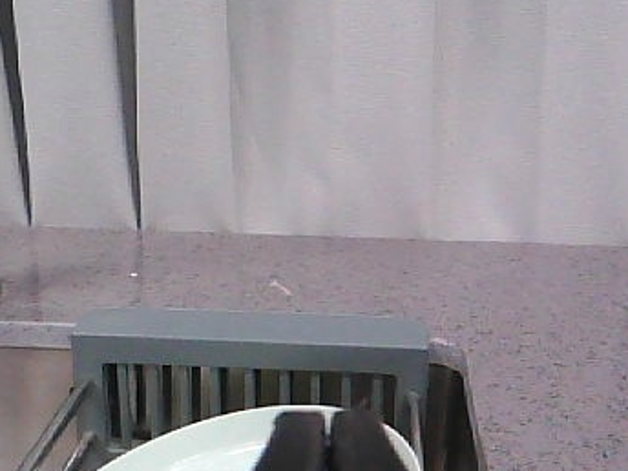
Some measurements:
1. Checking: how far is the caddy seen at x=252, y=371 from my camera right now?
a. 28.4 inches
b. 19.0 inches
b
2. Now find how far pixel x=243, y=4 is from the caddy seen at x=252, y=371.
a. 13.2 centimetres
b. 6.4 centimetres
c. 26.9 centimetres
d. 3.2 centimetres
c
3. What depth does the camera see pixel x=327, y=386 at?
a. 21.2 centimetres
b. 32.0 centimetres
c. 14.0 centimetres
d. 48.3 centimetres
d
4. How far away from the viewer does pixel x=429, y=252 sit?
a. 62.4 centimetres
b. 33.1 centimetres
a
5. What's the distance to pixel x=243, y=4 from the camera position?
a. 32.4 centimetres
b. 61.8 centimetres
b
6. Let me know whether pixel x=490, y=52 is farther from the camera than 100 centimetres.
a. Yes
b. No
b
